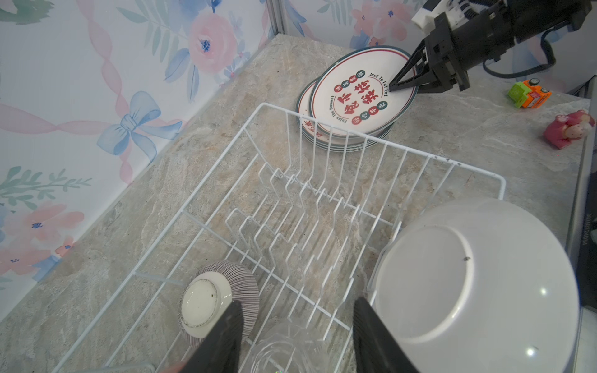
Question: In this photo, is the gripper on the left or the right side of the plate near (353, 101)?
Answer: left

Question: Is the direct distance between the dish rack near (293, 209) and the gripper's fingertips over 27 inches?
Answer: no

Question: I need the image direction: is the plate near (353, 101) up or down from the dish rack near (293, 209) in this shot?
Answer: up

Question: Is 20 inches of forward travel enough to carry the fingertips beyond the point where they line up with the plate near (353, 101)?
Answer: yes

